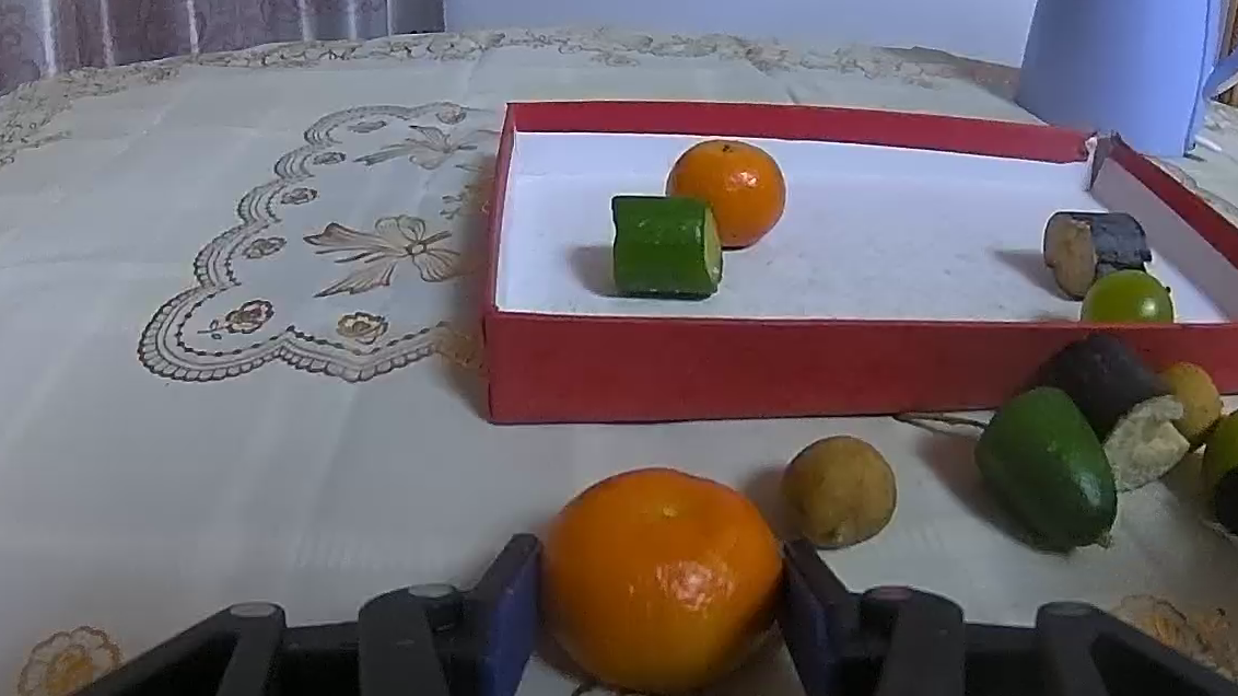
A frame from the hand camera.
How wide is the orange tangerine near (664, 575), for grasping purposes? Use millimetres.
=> 39
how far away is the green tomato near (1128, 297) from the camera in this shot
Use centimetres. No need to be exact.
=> 24
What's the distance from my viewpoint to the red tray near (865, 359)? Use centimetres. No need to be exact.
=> 21
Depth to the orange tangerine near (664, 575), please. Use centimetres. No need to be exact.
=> 13
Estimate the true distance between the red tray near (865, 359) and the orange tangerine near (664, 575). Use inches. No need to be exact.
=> 4
